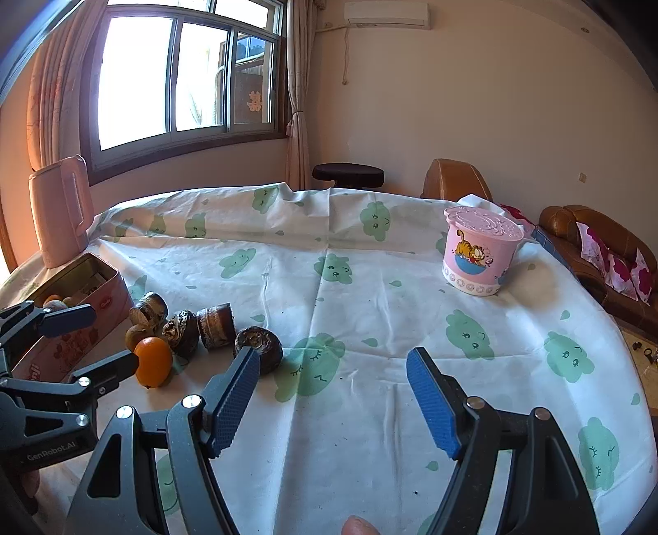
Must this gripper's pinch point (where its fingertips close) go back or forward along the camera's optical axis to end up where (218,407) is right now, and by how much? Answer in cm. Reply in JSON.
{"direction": "back", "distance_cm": 5.9}

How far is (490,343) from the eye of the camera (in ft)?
0.664

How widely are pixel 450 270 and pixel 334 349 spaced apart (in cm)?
18.2

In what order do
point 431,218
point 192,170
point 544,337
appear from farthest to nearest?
point 192,170, point 431,218, point 544,337

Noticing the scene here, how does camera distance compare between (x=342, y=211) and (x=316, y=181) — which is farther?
(x=316, y=181)

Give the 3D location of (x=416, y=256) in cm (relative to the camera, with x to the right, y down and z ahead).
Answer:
(11.7, -3.7, 33.4)

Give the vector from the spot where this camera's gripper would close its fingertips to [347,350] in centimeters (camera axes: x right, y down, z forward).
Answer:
(1.1, 1.6, 6.6)

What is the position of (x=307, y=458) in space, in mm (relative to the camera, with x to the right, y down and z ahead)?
(-14, 103, 123)

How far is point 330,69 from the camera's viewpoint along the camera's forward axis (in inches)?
70.96

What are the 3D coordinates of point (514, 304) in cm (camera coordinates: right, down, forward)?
(22.0, 2.6, 24.5)

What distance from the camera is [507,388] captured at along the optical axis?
159 millimetres

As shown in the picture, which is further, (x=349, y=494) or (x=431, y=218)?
(x=431, y=218)

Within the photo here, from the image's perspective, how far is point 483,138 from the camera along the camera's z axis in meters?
1.664

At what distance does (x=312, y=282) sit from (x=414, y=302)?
11.1cm

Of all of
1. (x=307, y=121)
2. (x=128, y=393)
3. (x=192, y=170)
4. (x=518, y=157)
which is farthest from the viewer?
(x=307, y=121)

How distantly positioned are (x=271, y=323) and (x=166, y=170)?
142.3cm

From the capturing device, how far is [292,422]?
0.468 ft

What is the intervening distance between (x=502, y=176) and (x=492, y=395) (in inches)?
94.43

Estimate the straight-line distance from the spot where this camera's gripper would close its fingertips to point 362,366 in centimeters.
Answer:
6.4

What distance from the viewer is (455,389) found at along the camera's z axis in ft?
0.259

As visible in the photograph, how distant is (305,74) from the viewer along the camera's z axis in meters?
1.684

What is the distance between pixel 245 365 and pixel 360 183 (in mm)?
1979

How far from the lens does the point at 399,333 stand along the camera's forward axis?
21.5 cm

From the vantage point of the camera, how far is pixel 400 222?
348 mm

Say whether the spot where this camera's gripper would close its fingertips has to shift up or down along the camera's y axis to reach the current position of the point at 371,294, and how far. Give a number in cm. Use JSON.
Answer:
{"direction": "up", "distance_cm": 2.5}

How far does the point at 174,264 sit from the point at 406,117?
2.313m

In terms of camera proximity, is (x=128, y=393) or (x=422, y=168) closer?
(x=128, y=393)
